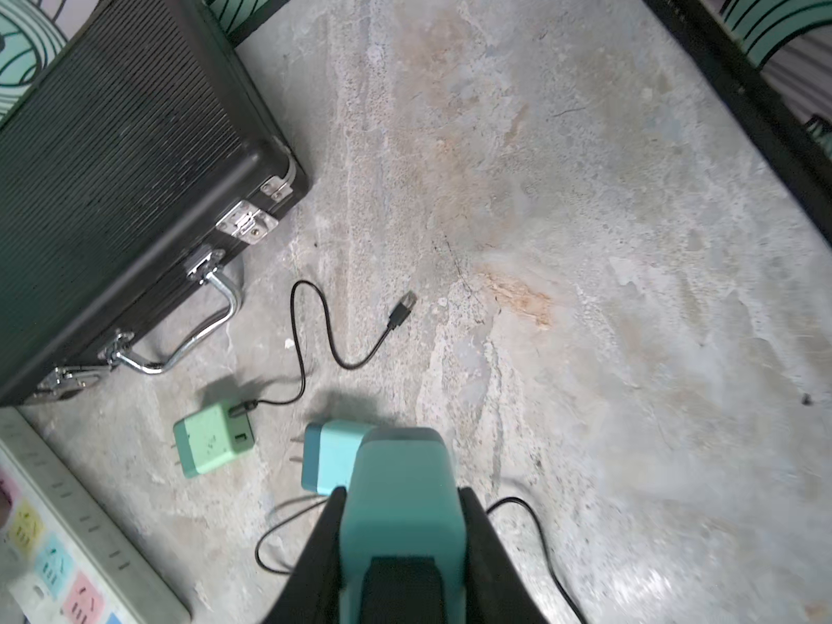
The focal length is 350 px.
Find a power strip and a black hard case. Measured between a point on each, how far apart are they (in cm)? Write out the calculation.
Power strip: at (78, 577), depth ≈ 26.5 cm
Black hard case: at (137, 139), depth ≈ 24.9 cm
Offset across the image ≈ 30.7 cm
Depth offset = 26.5 − 24.9 = 1.6 cm
Total distance = √(offset across the image² + depth offset²) = √(30.7² + 1.6²) = 30.7 cm
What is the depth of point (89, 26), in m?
0.28
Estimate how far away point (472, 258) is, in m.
0.24
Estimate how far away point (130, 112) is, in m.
0.25
